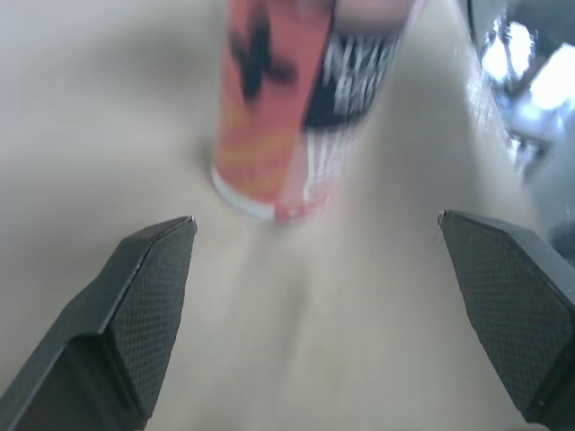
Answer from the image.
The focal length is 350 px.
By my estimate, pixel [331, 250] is 184 mm from the camera.
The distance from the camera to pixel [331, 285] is 169 mm.
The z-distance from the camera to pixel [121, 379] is 60 mm.
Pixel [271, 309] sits 155 mm from the camera.
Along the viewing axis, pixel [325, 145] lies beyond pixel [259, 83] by 21 mm.
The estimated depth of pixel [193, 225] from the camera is 102 mm.
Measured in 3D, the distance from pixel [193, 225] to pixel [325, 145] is 73 mm.
